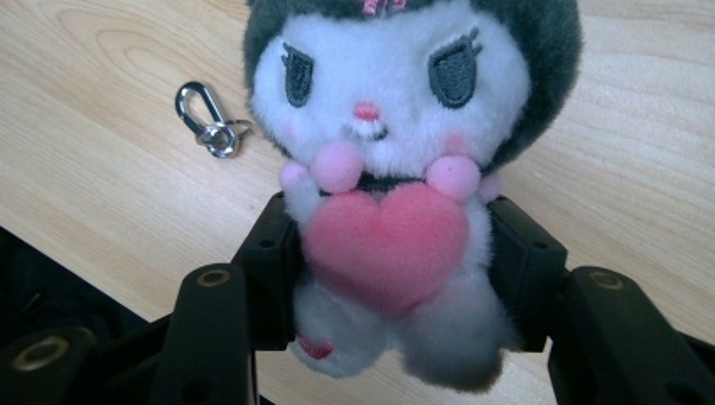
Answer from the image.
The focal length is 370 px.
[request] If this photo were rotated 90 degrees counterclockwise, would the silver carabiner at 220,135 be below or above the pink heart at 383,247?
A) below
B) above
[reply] A
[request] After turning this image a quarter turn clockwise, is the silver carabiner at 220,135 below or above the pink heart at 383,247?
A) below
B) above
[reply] B
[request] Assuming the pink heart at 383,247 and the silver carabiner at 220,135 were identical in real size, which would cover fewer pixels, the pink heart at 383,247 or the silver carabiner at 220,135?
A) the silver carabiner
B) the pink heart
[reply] A
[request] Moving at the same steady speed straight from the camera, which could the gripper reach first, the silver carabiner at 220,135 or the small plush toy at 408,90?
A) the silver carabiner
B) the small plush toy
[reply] B
